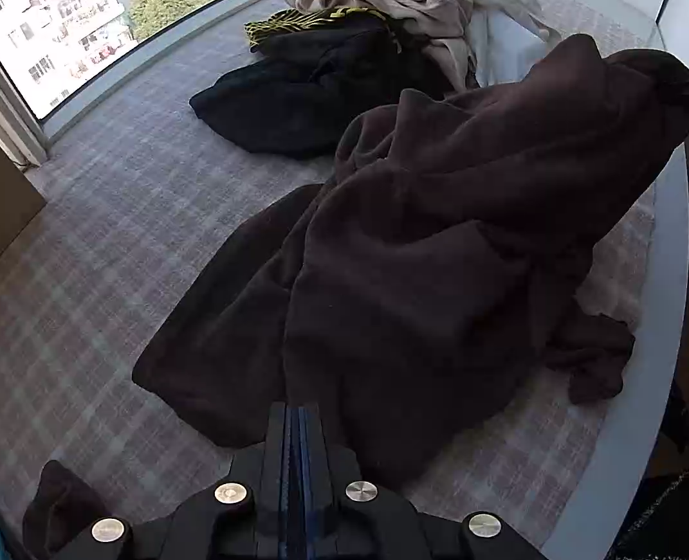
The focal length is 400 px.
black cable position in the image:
Not in the image
checked mat pixel:
(92,285)
estimated depth of the spot at (566,376) (cm):
29
the spot at (91,57) distance from lens (cm):
43
